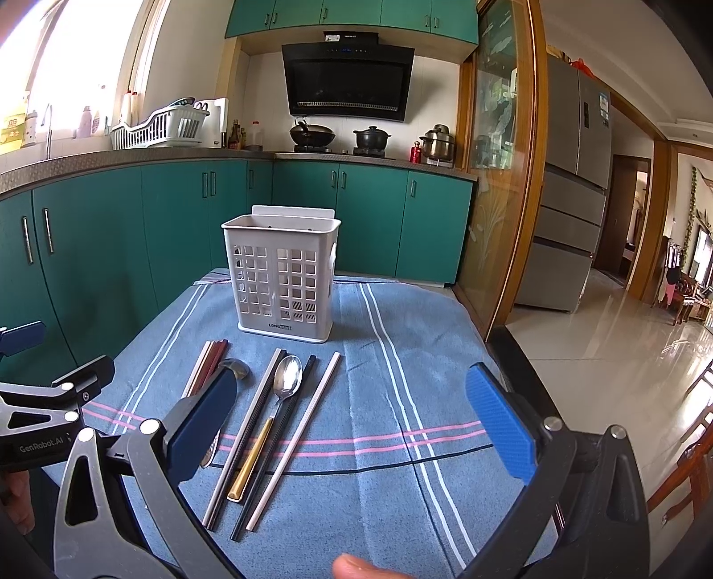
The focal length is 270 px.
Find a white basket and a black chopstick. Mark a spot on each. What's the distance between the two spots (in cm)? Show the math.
White basket: pixel (280, 250), depth ~ 31.9 cm
Black chopstick: pixel (280, 425), depth ~ 24.2 cm
Offset across the image ~ 18.3 cm
Depth offset = 31.9 - 24.2 = 7.7 cm
Straight-line distance = sqrt(offset across the image**2 + depth offset**2) = sqrt(18.3**2 + 7.7**2) = 19.9 cm
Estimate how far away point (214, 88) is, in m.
1.322
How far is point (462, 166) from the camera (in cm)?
179.0
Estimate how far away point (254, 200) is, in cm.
137.2
